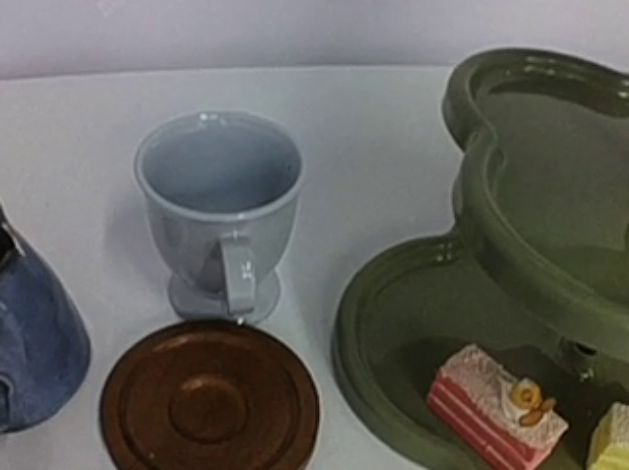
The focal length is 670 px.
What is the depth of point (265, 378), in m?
0.33
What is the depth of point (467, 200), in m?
0.24
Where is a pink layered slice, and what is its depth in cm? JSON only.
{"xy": [467, 388], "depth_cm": 31.3}
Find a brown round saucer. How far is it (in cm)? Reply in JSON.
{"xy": [210, 410], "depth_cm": 31.0}
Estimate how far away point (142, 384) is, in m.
0.31
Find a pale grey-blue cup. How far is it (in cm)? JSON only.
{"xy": [218, 175], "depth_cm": 35.3}
